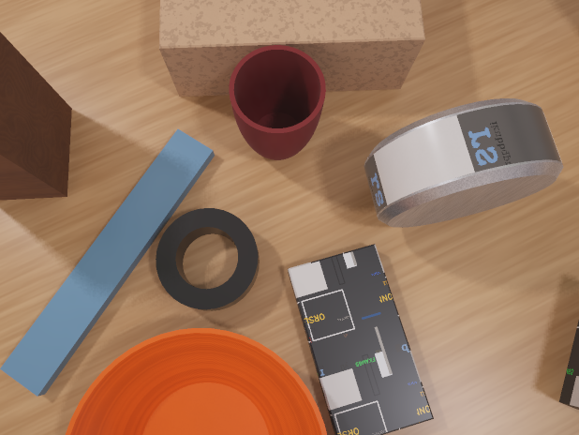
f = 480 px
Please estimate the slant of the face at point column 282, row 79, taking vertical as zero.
5 deg

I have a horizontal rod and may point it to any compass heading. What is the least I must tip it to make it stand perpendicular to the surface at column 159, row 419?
90 deg

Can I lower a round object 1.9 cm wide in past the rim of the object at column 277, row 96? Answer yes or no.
Yes

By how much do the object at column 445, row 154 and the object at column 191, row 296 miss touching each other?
6.3 cm

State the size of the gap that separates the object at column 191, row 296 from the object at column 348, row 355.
1.6 cm

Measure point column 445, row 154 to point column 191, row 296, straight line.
13.8 cm

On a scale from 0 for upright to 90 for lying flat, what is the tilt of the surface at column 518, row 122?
74 deg

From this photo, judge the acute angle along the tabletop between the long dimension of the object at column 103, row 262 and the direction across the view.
58 deg

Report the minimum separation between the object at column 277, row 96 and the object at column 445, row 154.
3.0 cm

